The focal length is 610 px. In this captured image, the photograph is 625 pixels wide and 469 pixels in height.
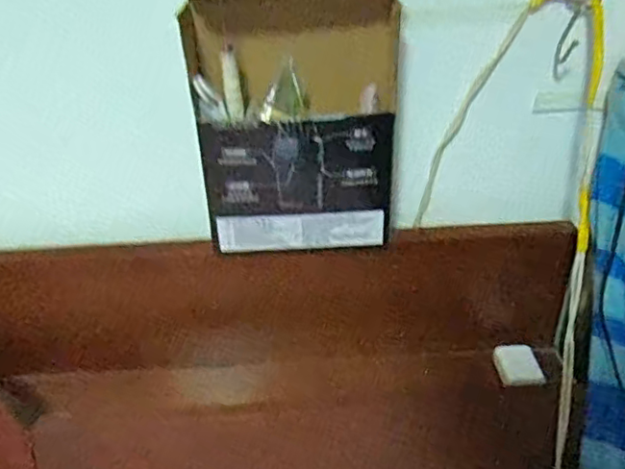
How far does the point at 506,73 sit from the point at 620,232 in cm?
17.1

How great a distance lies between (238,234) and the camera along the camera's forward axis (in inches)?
21.32

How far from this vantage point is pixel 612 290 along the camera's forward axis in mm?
544

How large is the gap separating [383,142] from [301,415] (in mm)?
309

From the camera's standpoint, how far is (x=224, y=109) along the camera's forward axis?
1.613 ft

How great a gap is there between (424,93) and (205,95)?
0.199 meters

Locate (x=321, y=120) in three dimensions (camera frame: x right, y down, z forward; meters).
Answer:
(0.007, -0.092, 0.487)

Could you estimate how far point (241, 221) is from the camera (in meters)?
0.534

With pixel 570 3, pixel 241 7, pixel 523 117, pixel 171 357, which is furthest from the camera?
pixel 171 357

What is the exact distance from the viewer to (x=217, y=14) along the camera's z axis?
470mm

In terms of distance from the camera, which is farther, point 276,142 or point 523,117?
point 523,117

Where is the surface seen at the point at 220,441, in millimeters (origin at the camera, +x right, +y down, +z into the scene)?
(-98, 221, 646)

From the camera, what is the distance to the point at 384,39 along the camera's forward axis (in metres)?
0.489

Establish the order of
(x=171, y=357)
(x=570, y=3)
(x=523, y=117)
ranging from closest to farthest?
(x=570, y=3)
(x=523, y=117)
(x=171, y=357)

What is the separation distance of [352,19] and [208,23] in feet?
0.372

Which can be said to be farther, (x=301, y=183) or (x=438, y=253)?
(x=438, y=253)

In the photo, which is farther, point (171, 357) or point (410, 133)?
point (171, 357)

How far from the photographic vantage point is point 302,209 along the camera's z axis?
1.754ft

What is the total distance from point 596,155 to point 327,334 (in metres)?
0.314

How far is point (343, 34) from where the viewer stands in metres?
0.486

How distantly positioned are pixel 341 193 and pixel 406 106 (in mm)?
103

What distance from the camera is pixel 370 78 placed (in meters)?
0.527

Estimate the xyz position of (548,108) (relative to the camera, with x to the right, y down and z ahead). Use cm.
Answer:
(21.6, -11.6, 55.8)
